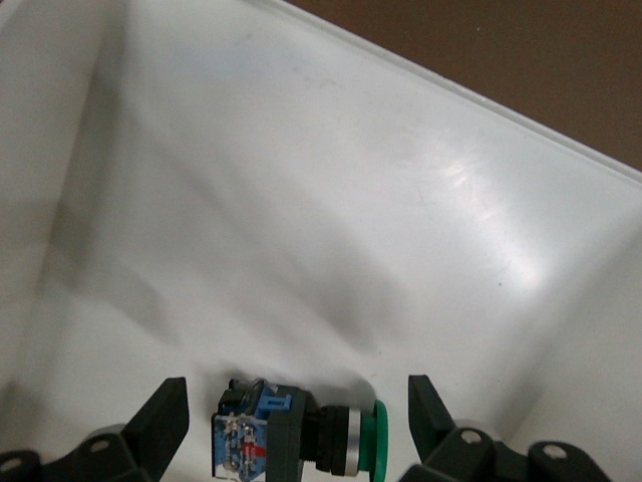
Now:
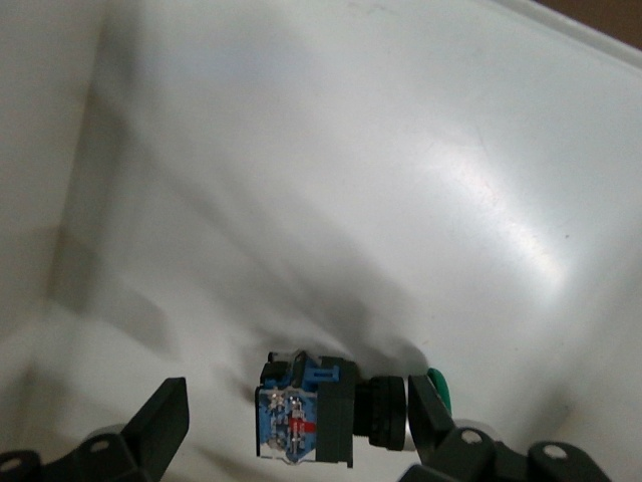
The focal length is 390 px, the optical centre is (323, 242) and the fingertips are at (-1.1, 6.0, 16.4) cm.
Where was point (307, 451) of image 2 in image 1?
[258, 473]
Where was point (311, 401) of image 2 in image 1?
[262, 427]
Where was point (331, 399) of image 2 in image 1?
[280, 427]
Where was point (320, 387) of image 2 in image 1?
[271, 414]
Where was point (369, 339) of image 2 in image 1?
[324, 370]
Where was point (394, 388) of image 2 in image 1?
[339, 418]
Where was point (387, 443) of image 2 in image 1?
[330, 469]
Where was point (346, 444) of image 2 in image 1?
[293, 468]
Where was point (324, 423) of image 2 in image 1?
[273, 448]
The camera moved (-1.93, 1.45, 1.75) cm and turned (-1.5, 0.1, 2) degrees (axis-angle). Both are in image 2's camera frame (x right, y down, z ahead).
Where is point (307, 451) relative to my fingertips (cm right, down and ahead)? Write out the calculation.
In image 1: (258, 473)
Lens distortion: small
Without the rotation = (258, 473) rotated by (1.5, -0.1, -2) degrees = (266, 462)
Shift in x = 266 − 307 = -41 px
Pixels from centre = 266 − 323 = -57 px
Depth = (focal length × move right − pixels from centre × move ahead) / shift = (390 × (-1.93) − (-57) × 1.75) / (-41) = (-752.7 − (-99.75)) / (-41) = -652.95 / (-41) = 15.9 cm
Right of the camera = (x − centre x) × depth / focal length = (307 − 323) × 15.9 / 390 = -0.7 cm
Down from the camera = (y − centre y) × depth / focal length = (451 − 242) × 15.9 / 390 = 8.5 cm
From the fingertips = (right, down, depth) − fingertips = (-0.7, 8.5, 15.9) − (-1.1, 6.0, 16.4) = (0.4, 2.5, -0.5) cm
Between the fingers? no
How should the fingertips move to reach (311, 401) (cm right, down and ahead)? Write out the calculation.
In image 1: (262, 427)
Lens distortion: small
Without the rotation = (262, 427) rotated by (1.5, -0.1, -2) degrees = (268, 417)
Shift in x = 268 − 311 = -43 px
Pixels from centre = 268 − 323 = -55 px
Depth = (focal length × move right − pixels from centre × move ahead) / shift = (390 × (-1.93) − (-55) × 1.75) / (-43) = (-752.7 − (-96.25)) / (-43) = -656.45 / (-43) = 15.3 cm
Right of the camera = (x − centre x) × depth / focal length = (311 − 323) × 15.3 / 390 = -0.5 cm
Down from the camera = (y − centre y) × depth / focal length = (401 − 242) × 15.3 / 390 = 6.2 cm
From the fingertips = (right, down, depth) − fingertips = (-0.5, 6.2, 15.3) − (-1.1, 6.0, 16.4) = (0.6, 0.2, -1.1) cm
Between the fingers? yes
